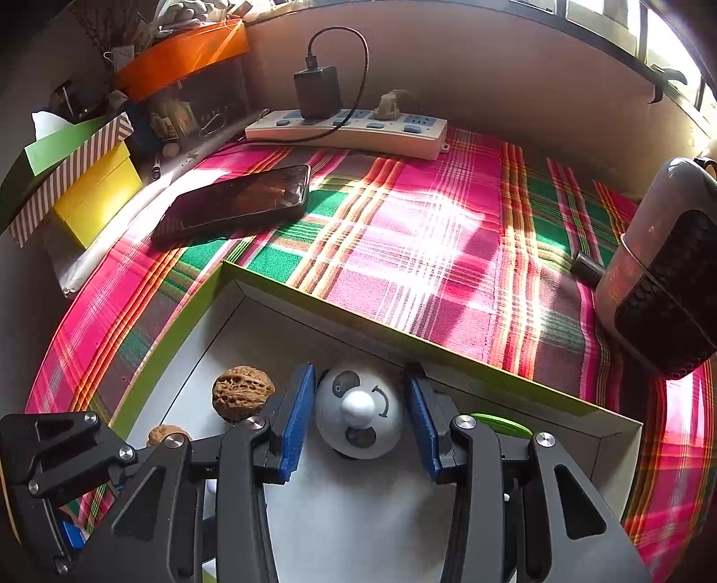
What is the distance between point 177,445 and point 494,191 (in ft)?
0.913

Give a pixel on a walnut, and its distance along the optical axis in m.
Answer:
(243, 391), 0.108 m

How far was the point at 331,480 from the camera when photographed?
0.352 feet

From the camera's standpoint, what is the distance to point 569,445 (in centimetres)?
9.7

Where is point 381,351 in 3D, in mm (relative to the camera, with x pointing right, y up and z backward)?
(12, -24, -129)

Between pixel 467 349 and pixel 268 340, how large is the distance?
11.0 centimetres

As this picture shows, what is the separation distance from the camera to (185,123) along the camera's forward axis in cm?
32.2

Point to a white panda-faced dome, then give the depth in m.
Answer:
(358, 412), 0.099 m

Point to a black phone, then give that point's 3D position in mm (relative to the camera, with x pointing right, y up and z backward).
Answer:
(237,202), at (-104, 86, -215)

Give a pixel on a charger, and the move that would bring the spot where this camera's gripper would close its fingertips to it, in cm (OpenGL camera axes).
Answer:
[318, 93], offset (-4.5, 27.5, -12.2)

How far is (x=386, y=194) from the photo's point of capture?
0.711 ft

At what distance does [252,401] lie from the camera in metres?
0.107

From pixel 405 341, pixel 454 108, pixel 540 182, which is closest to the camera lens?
pixel 405 341

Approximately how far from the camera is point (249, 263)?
0.609ft

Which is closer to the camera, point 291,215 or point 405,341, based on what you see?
point 405,341

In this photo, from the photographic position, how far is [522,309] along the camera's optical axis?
14.8 centimetres

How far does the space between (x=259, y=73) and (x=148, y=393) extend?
554mm

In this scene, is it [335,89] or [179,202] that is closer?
[179,202]

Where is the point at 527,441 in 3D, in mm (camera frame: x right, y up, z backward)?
(55, -45, -68)

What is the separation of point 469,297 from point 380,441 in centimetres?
9.9

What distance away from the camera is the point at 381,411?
0.336 feet
